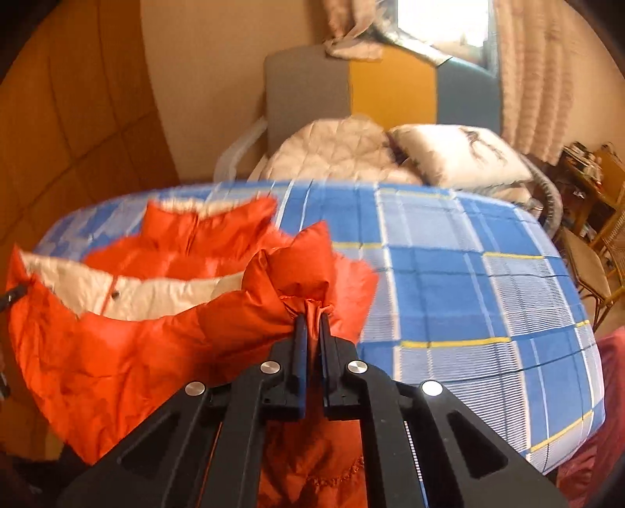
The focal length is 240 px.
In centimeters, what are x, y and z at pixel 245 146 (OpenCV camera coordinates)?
(-24.3, -41.6, 76.5)

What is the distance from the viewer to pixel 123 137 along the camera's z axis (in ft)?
3.238

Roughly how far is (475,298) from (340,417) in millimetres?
305

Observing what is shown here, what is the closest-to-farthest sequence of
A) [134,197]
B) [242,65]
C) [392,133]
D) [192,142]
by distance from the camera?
[134,197], [392,133], [242,65], [192,142]

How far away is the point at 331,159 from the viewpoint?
80.3 centimetres

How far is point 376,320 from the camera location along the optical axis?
273 mm

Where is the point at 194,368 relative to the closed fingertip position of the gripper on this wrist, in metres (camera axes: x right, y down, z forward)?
(-0.079, 0.033, 0.005)

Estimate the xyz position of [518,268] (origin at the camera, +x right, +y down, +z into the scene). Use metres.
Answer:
(0.353, 0.009, 0.302)

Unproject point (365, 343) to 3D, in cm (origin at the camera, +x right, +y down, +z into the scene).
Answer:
(5.8, 9.0, 25.4)

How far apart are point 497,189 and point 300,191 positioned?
0.722 m

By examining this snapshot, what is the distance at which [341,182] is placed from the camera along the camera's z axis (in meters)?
0.483

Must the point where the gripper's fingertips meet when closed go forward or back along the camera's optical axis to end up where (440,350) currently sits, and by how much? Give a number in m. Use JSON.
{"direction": "forward", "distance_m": 0.109}

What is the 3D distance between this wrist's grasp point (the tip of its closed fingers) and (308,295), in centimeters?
1.9

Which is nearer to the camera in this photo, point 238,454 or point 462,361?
point 238,454

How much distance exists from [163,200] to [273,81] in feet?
2.536

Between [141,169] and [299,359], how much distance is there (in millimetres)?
1758

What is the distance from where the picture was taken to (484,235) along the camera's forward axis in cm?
36.0

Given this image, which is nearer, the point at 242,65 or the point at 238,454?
the point at 238,454

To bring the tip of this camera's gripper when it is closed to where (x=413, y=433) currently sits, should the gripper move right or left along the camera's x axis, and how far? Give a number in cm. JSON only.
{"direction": "right", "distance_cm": 3.1}

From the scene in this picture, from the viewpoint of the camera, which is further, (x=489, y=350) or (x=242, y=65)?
(x=242, y=65)

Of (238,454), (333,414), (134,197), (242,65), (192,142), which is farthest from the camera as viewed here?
(192,142)

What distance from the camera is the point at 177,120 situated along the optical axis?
1291 millimetres

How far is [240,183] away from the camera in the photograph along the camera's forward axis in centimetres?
50.4

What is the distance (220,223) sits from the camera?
307mm

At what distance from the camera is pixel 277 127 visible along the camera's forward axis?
95.4 centimetres

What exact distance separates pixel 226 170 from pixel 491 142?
939mm

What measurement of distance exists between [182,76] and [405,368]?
6.011 ft
